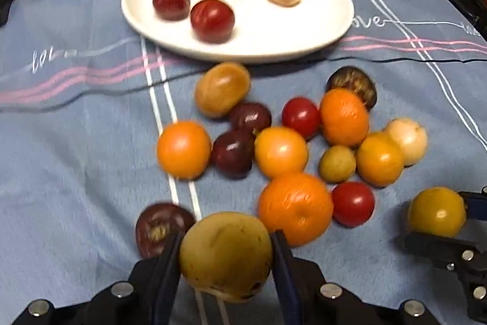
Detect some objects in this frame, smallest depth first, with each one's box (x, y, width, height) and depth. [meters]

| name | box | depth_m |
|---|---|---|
| pale beige round fruit | [179, 212, 94, 91] | 0.097 |
| dark purple fruit | [135, 202, 60, 56] | 0.168 |
| red round fruit | [332, 182, 43, 46] | 0.170 |
| pale beige round fruit | [318, 145, 38, 38] | 0.187 |
| dark purple fruit | [211, 129, 43, 50] | 0.187 |
| pale beige round fruit | [384, 118, 44, 49] | 0.188 |
| brown oval fruit | [194, 62, 57, 56] | 0.197 |
| red round fruit | [282, 97, 39, 43] | 0.199 |
| dark purple fruit | [229, 102, 43, 33] | 0.201 |
| brown oval fruit | [326, 66, 51, 44] | 0.217 |

